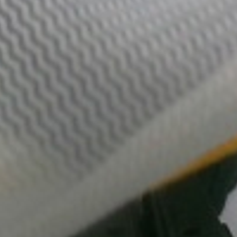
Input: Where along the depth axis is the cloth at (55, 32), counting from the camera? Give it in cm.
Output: 8.0 centimetres
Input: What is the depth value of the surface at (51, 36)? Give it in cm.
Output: 8.0 centimetres
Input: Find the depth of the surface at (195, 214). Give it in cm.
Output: 8.3 centimetres
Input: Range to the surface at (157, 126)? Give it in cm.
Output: 8.1 centimetres
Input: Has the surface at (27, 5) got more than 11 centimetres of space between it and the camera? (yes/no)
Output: No
